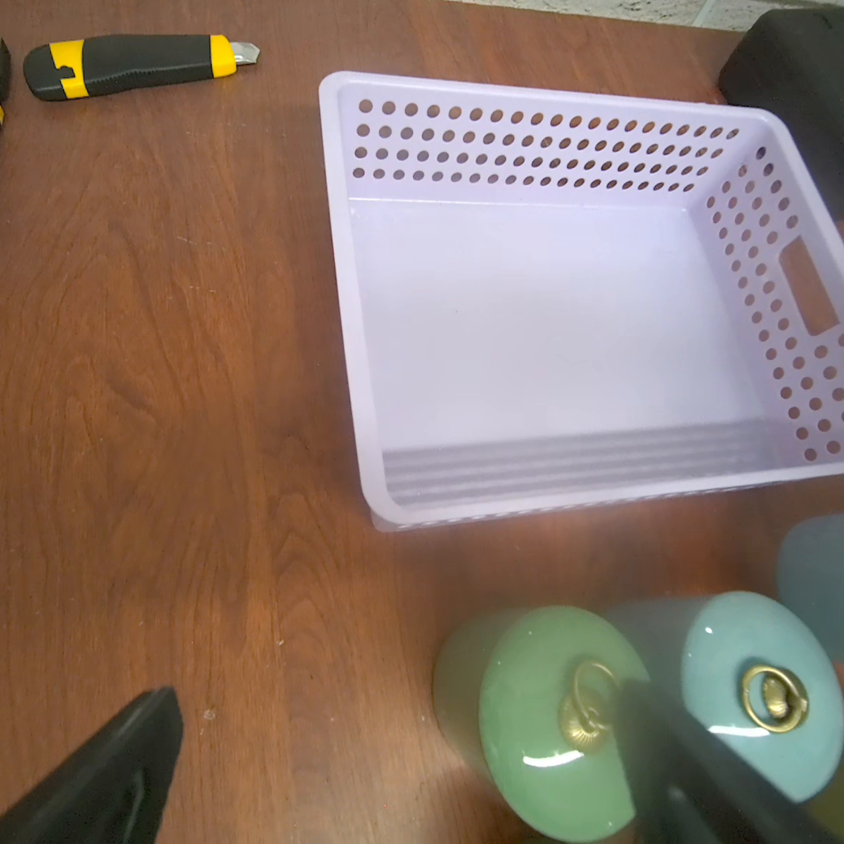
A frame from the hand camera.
Looking at this frame, should the TCP go left to align with the teal tea canister located at (733, 655)?
A. Yes
B. No
B
Does the extended centerline of the gripper come within 1.7 in of the green canister located at (532, 669)?
A. Yes
B. No
B
In the approach direction, what's the distance between the fingertips and the teal tea canister located at (733, 655)?
A. 3.1 in
B. 1.5 in
C. 6.3 in
D. 12.7 in
A
Along the tool's pointing axis, how far past the tip is the green canister located at (532, 669)?
A. 1.3 in
B. 2.6 in
B
